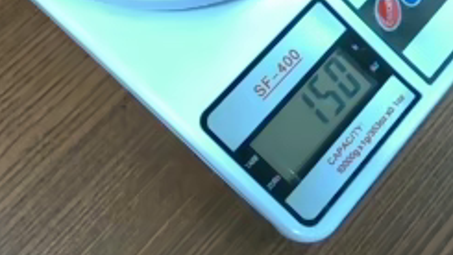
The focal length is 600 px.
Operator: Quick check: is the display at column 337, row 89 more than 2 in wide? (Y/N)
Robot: N
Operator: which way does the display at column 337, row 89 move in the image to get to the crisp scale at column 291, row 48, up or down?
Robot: up
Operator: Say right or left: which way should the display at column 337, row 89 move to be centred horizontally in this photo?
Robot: left
